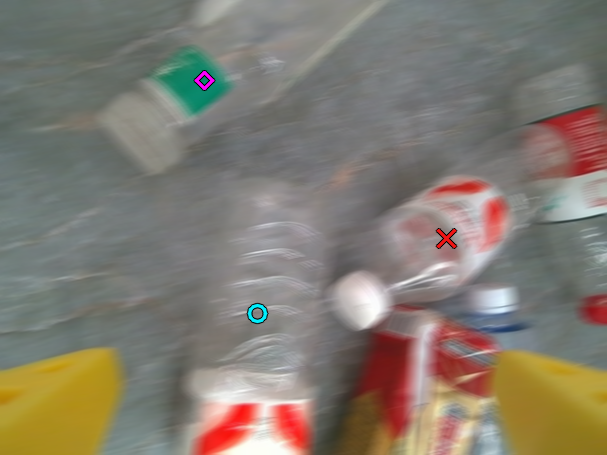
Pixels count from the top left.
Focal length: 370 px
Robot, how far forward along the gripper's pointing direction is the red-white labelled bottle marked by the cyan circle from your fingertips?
Close to 70 mm.
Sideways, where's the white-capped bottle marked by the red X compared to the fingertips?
Around 86 mm to the right.
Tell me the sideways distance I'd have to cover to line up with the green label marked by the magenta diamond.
Roughly 50 mm to the left for the green label marked by the magenta diamond.
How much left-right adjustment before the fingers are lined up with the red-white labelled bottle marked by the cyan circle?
22 mm to the left.
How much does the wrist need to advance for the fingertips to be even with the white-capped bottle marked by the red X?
About 132 mm along the axis.
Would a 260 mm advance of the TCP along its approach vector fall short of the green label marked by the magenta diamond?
No.
